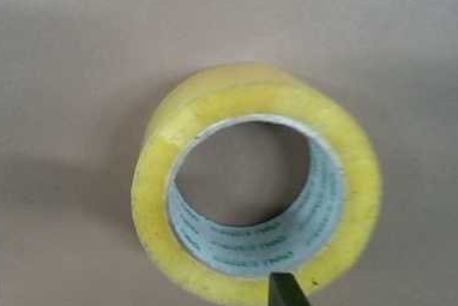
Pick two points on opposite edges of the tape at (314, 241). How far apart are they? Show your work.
Actual size: about 10.6 cm
Edge pixels: (197, 294), (309, 87)
Size in pixels = sqrt((309 - 197)^2 + (294 - 87)^2) = 235 px
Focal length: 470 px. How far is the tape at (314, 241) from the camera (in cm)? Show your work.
Depth = focal length * actual size / size in pixels = 470 * 10.6 / 235 = 21.2 cm
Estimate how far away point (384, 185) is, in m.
0.252
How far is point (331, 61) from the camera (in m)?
0.235
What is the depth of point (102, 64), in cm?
23.8
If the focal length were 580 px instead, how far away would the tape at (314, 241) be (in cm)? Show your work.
Depth = focal length * actual size / size in pixels = 580 * 10.6 / 235 = 26.2 cm
